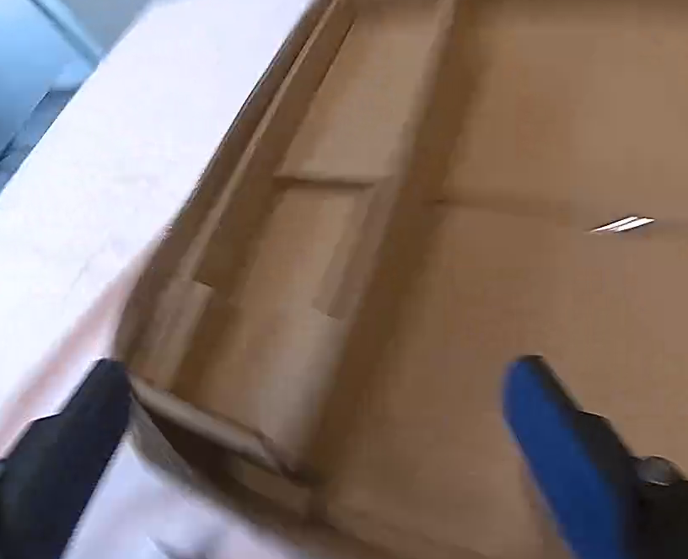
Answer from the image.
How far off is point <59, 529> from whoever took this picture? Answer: 2.7 inches.
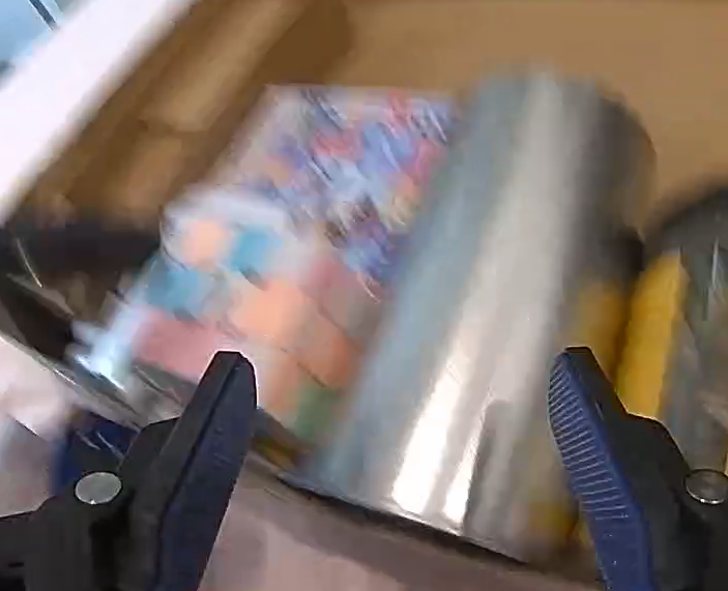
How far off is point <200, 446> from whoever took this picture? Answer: 3.5 inches.
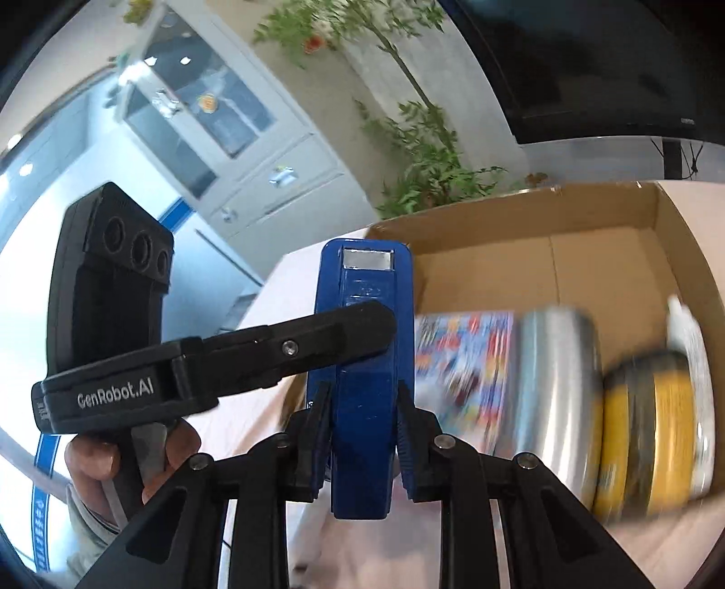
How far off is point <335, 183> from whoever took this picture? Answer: 32.8 inches.
